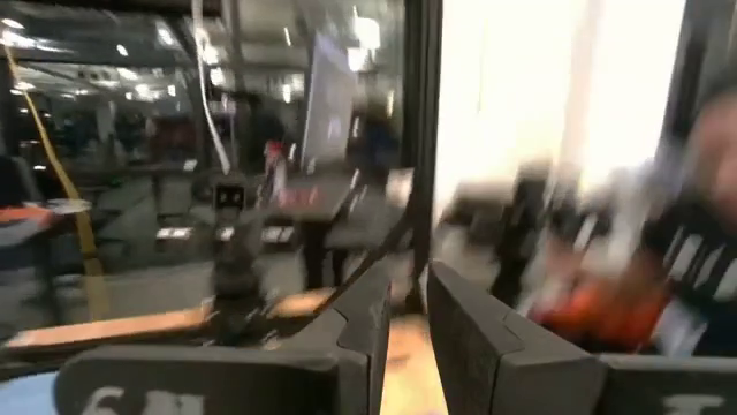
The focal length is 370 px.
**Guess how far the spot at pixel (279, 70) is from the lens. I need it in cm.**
About 314 centimetres.

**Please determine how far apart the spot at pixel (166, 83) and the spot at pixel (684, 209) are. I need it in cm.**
About 344 centimetres.

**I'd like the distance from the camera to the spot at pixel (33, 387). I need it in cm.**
About 54 centimetres.

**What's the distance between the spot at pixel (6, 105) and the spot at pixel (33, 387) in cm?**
About 303 centimetres.

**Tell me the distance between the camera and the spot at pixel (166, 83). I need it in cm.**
About 305 centimetres.

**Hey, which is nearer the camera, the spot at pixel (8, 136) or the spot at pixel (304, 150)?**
The spot at pixel (304, 150).

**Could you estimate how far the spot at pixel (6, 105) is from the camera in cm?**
About 256 centimetres.

